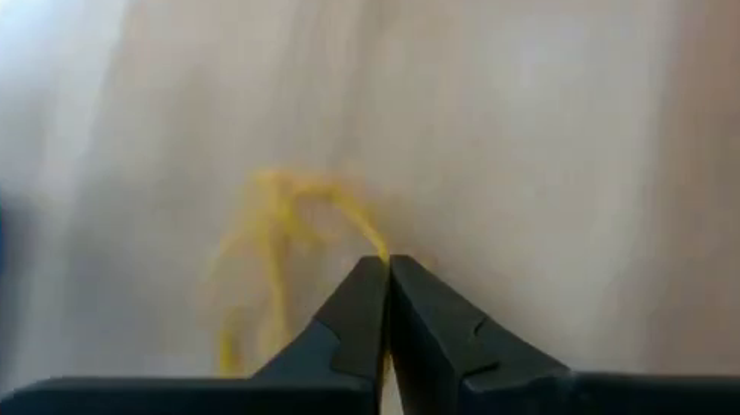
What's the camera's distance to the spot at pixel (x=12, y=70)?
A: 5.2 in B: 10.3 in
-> A
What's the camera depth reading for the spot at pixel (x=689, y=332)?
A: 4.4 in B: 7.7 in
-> A
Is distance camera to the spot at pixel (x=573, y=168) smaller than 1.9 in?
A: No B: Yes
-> A
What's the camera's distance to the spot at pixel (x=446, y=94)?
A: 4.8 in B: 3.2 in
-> A
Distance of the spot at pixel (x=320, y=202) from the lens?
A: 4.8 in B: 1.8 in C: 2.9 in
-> A
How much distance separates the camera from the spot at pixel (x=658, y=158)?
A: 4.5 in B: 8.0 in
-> A
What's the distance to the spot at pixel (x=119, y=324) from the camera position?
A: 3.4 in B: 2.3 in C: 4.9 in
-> C
